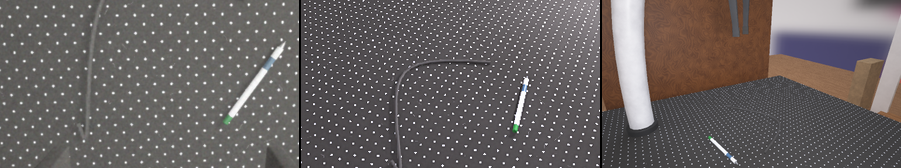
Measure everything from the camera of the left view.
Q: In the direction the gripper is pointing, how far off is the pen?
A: 0.294 meters
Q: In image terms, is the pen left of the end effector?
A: nope
